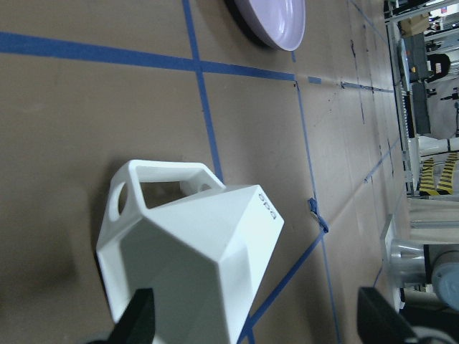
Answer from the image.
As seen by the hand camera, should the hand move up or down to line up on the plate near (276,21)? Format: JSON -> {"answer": "up"}
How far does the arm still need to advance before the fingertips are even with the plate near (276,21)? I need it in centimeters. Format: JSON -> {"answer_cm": 28.2}
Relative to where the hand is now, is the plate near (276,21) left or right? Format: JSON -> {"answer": "right"}
